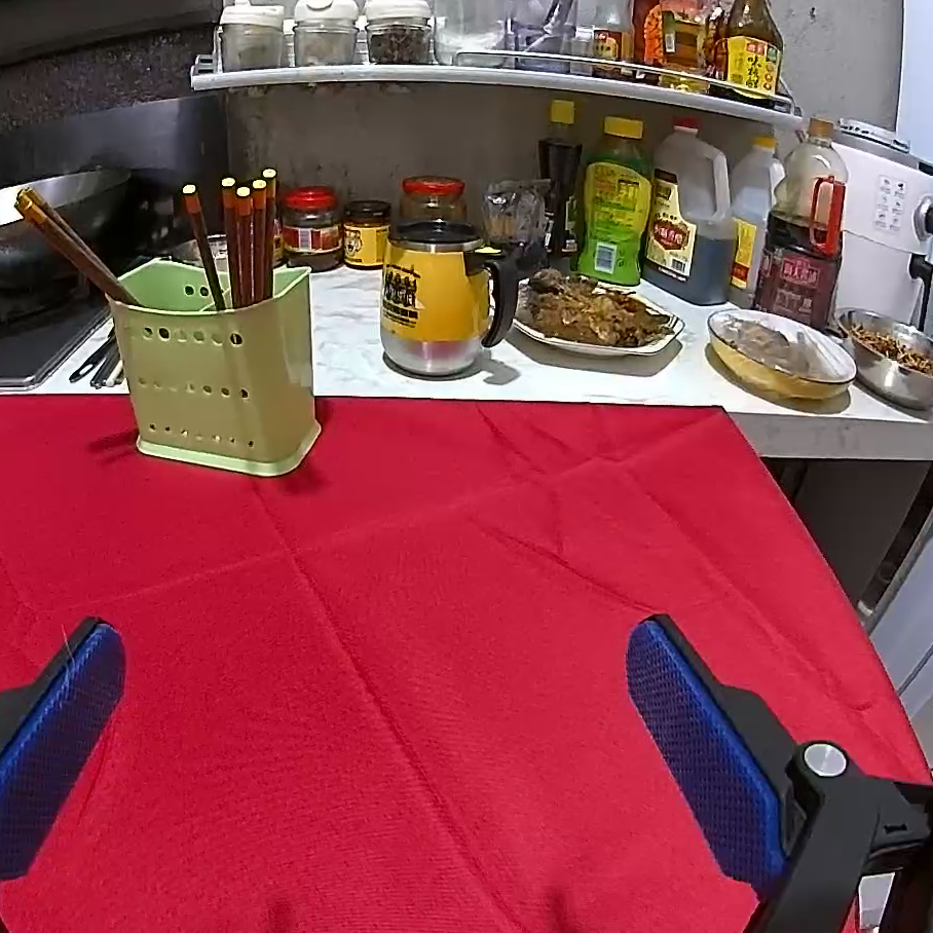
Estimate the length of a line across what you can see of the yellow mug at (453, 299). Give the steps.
True size ≈ 12.2 cm
Endpoints: (381, 295), (516, 303)
Size in pixels = √((516 − 381)² + (303 − 295)²) = 135 px
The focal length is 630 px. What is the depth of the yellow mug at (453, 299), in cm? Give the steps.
Distance = focal length × true size ÷ size in pixels = 630 × 12.2 ÷ 135 = 56.9 cm
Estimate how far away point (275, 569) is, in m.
0.38
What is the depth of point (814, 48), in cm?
65.8
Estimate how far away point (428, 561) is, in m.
0.39
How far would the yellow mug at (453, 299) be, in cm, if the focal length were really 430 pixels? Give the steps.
Distance = focal length × true size ÷ size in pixels = 430 × 12.2 ÷ 135 = 38.9 cm
